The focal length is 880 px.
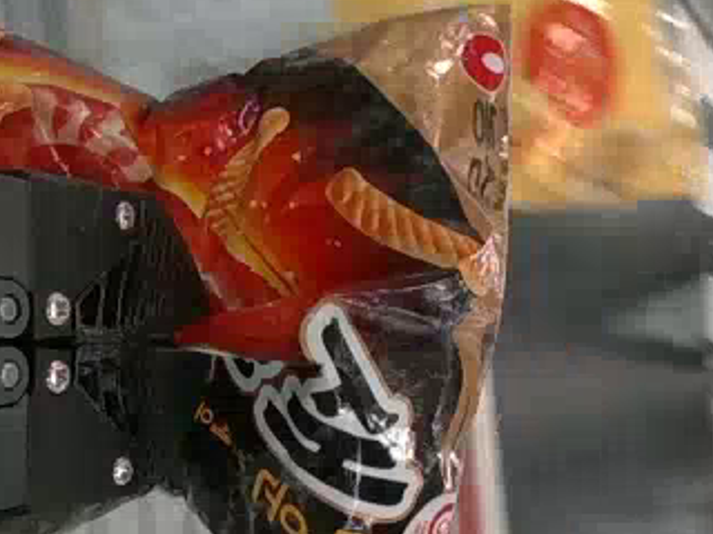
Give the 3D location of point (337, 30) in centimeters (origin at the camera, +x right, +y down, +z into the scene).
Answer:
(-0.6, -8.3, 32.1)

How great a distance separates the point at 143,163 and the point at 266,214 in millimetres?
30

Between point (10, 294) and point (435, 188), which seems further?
point (435, 188)

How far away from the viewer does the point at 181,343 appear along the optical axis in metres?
0.169

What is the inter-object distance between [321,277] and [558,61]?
172 mm

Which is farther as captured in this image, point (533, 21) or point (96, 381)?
point (533, 21)

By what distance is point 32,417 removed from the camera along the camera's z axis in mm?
136

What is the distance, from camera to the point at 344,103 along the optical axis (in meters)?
0.172

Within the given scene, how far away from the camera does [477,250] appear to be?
168 millimetres

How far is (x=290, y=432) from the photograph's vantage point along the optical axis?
0.530 ft

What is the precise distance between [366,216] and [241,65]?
18.4 centimetres

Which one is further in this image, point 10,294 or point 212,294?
point 212,294

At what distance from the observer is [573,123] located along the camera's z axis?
12.09 inches

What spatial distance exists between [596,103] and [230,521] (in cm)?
20.6

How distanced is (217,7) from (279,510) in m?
0.230

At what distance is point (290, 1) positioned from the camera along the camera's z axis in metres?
0.329

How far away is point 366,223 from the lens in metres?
0.166

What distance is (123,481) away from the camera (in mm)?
154

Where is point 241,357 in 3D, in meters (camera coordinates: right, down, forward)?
(-0.021, 0.017, 0.166)

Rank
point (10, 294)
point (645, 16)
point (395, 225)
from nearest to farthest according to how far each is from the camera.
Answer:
point (10, 294), point (395, 225), point (645, 16)

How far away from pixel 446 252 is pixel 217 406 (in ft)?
0.169

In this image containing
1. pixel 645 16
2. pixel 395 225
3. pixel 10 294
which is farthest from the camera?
pixel 645 16

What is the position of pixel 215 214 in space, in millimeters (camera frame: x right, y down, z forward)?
(-27, -10, 179)
